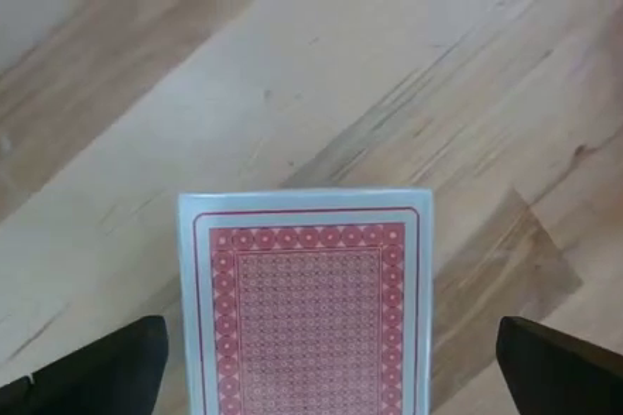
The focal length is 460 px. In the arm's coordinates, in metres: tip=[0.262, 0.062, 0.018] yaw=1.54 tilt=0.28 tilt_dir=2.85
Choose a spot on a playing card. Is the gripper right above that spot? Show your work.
Playing card: at (305, 339)
Where the gripper would land: (329, 326)
Gap right in the picture ≈ -0.006 m
Gap up in the picture ≈ -0.004 m
Picture right, in the arm's axes = (cos(yaw), sin(yaw)) = (cos(1.54), sin(1.54)) = (0.031, 1.000)
Picture up, in the arm's axes = (-sin(yaw), cos(yaw)) = (-1.000, 0.031)
Move = gap right * picture right + gap up * picture up = -0.006 * (0.031, 1.000) + (-0.004) * (-1.000, 0.031) = (0.004, -0.006) m
New position = tip + move = (0.262, 0.062) + (0.004, -0.006) = (0.266, 0.056) m
Length of the move = sqrt(0.004^2 + (-0.006)^2) = 0.007 m
Lined up (within 0.02 m)? 0.007 < 0.02, so yes
